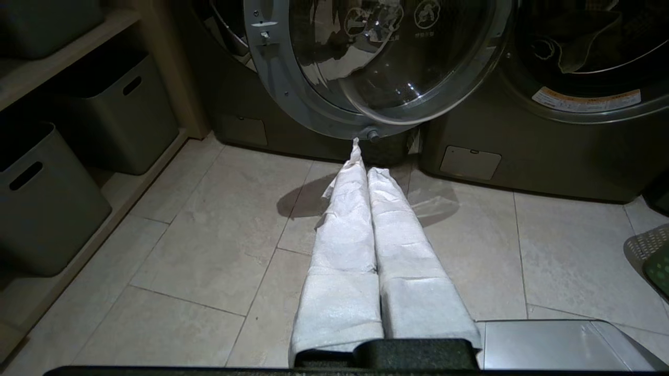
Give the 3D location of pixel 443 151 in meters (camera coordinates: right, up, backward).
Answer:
(0.338, 0.123, -1.044)

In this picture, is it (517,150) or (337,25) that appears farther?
(517,150)

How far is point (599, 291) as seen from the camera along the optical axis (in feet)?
2.875

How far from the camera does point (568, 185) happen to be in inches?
40.55

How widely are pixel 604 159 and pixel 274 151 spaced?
1.015 m

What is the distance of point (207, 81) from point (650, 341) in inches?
53.52

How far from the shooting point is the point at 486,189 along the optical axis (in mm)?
1105

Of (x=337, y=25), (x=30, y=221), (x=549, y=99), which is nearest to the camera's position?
(x=337, y=25)

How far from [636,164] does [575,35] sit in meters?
0.435

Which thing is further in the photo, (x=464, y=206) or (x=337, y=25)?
(x=464, y=206)

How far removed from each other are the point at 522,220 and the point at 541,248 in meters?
0.100

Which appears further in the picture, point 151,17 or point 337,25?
point 151,17

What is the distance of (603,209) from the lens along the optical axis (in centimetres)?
104.6

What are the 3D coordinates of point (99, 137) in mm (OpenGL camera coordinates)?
(-671, 155, -972)

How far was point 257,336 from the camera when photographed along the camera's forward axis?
31.84 inches

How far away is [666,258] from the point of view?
2.743 ft

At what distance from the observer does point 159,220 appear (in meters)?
1.027

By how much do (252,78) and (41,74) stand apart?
484mm

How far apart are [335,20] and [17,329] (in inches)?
37.93

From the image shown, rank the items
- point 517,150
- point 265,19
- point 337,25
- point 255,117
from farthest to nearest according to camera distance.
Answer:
point 255,117 → point 517,150 → point 337,25 → point 265,19

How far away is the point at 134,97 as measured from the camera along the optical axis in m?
0.977

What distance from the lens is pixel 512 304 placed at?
2.805 feet

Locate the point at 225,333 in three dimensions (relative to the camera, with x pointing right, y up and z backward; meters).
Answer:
(-0.259, -0.341, -0.812)
